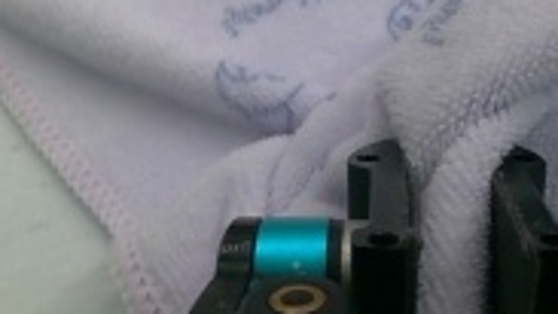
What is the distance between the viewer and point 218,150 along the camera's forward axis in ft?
0.43

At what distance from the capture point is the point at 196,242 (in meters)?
0.11

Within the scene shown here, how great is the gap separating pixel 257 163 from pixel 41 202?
0.05m

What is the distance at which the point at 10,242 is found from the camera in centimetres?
13.7

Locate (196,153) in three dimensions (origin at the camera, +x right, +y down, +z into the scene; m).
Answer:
(-0.016, -0.001, 0.136)

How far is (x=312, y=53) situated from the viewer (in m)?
0.15

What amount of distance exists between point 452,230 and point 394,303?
0.02 m

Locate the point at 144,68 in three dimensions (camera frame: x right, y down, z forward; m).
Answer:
(-0.028, -0.019, 0.146)

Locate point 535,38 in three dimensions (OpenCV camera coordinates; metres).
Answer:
(0.039, -0.018, 0.096)

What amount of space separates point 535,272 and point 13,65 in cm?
12.5

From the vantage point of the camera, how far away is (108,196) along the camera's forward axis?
0.14m

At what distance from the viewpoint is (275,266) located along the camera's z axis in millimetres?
83

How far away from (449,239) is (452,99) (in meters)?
0.02

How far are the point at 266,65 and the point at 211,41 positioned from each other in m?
0.01

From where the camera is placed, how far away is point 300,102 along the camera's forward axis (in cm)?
13.4

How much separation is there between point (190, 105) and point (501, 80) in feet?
0.22

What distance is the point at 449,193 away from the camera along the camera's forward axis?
9.2 cm

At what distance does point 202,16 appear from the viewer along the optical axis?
15.8 centimetres
